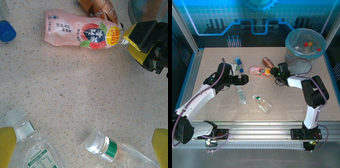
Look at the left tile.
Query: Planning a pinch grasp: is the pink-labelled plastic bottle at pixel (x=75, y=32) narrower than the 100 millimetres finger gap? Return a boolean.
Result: true
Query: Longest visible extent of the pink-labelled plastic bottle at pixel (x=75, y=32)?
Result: I'd say 163 millimetres.
